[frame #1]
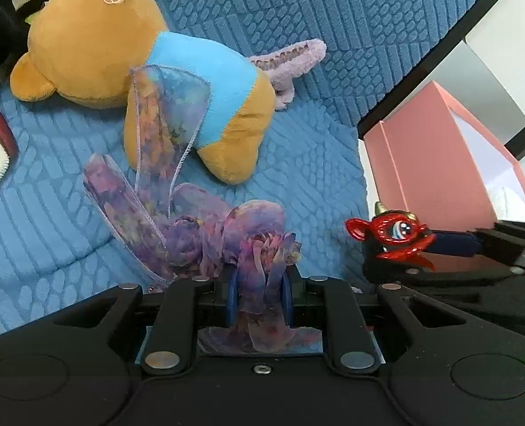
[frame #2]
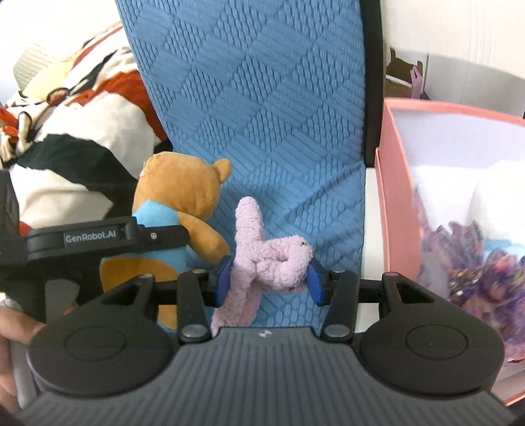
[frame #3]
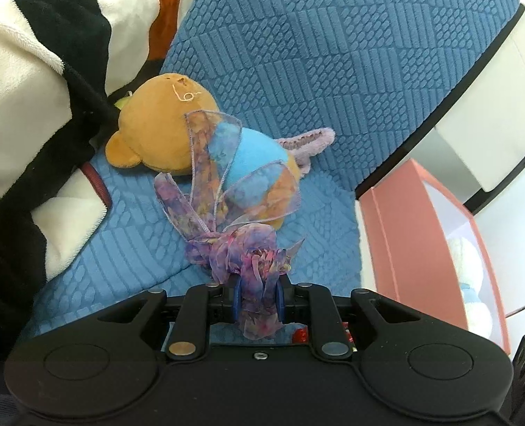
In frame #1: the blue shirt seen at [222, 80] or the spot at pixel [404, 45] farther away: The spot at pixel [404, 45].
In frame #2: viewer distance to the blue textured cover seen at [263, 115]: 337mm.
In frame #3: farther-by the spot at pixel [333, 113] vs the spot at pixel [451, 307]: 112mm.
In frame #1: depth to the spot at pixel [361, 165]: 390mm.
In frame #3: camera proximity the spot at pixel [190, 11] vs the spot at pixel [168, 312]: The spot at pixel [168, 312].
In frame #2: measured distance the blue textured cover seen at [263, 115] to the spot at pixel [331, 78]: 117mm.
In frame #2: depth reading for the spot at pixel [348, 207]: 311mm.
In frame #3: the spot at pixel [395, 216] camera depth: 363mm.
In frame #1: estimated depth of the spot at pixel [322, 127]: 367mm.
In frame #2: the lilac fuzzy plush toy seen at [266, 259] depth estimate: 130mm.
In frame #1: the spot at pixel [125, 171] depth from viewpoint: 218mm.
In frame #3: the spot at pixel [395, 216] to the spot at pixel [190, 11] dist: 408mm.
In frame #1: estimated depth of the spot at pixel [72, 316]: 74mm.
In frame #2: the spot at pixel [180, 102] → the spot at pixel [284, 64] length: 183mm.
